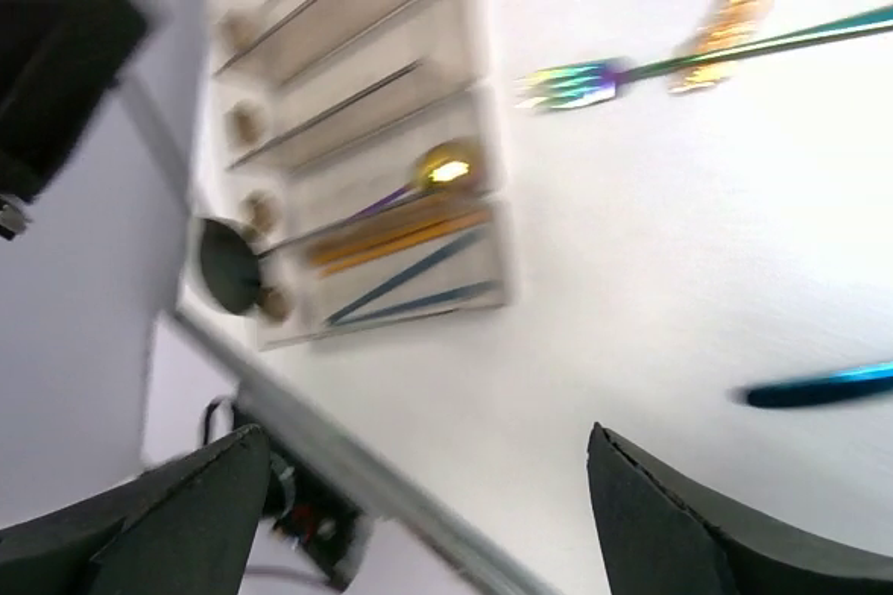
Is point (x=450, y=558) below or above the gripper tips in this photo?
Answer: Below
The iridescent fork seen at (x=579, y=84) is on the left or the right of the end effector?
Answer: Right
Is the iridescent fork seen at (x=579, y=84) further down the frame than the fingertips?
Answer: No
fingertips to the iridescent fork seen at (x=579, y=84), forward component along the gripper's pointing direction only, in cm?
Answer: ~29.2 cm
